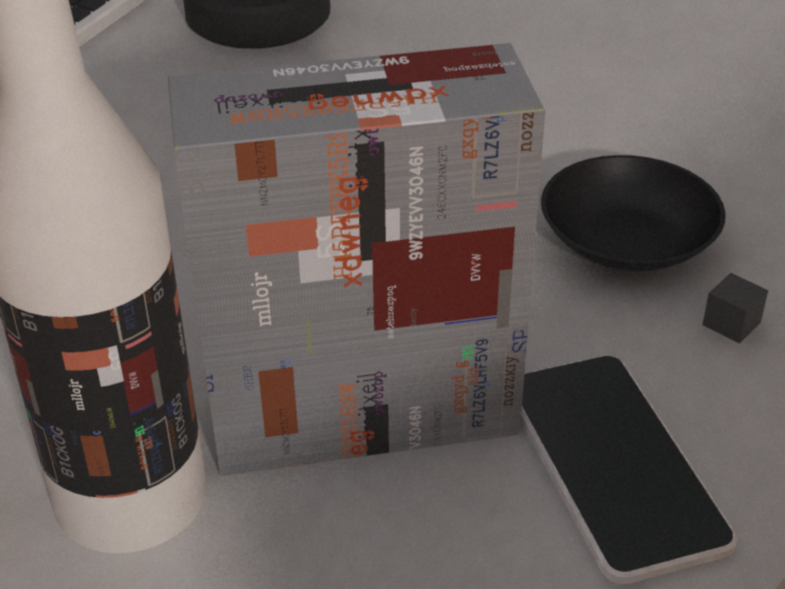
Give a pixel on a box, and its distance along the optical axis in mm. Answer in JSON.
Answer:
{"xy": [361, 250], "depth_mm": 571}

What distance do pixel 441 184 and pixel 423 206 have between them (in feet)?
0.044

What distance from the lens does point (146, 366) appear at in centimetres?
54.8

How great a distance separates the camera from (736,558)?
0.606 meters

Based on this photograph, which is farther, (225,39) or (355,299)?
(225,39)

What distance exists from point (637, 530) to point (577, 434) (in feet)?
0.218

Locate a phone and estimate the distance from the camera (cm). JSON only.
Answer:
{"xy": [621, 471], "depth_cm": 63.7}

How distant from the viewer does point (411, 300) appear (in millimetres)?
595

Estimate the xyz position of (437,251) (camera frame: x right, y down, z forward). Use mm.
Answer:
(20, -19, 579)

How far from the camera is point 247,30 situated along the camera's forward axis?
96.8cm

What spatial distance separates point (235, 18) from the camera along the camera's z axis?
3.156ft

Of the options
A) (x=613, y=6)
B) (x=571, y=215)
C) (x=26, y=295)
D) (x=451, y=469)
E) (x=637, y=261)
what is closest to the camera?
(x=26, y=295)

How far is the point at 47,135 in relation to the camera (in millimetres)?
479

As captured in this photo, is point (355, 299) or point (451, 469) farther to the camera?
point (451, 469)

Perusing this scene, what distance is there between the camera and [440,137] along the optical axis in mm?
539

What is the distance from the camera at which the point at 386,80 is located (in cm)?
55.9

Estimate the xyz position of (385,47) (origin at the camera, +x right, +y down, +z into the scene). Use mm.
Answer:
(-5, -190, 982)

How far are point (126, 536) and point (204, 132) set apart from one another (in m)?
0.202

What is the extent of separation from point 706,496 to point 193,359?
0.286 m
